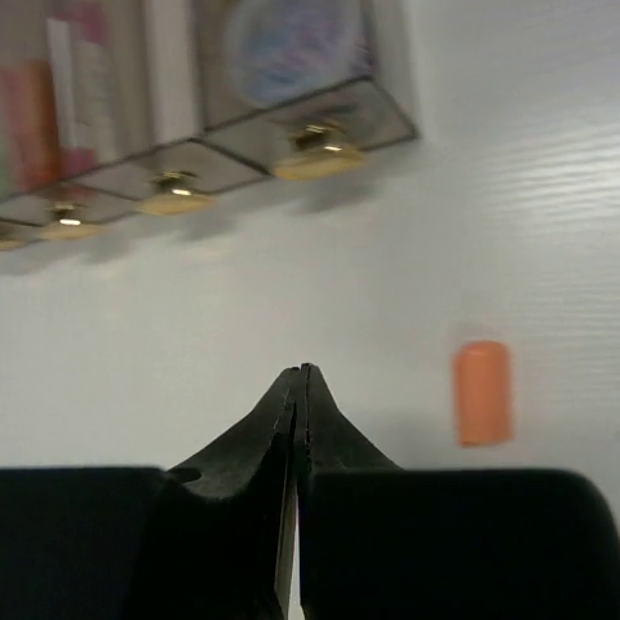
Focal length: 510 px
Give the lateral move that would center the gripper on the orange cap. 7 cm right.
What's the remaining forward stroke to the orange cap? 3 cm.
